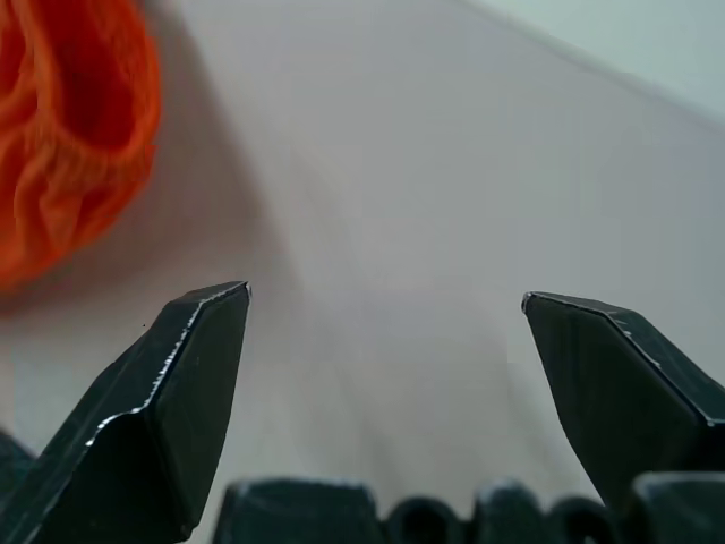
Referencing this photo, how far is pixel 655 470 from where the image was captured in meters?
0.062

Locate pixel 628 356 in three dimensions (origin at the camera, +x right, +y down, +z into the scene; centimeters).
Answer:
(4.1, 1.3, 6.7)

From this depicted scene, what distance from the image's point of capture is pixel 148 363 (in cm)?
6.1

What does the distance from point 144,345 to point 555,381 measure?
0.245ft

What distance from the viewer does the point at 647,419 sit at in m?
0.063

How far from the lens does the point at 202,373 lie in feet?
0.225

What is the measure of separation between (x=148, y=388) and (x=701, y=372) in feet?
0.249

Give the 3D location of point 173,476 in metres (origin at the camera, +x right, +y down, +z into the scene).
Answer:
(-0.025, 0.028, 0.060)

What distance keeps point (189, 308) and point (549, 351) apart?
0.228ft

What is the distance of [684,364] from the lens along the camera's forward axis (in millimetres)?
63

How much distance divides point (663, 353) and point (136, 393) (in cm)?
7.4

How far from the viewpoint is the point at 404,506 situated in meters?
0.062

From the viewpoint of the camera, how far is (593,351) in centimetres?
7.5

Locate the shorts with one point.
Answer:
[67,125]

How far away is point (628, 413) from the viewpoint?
0.067 m
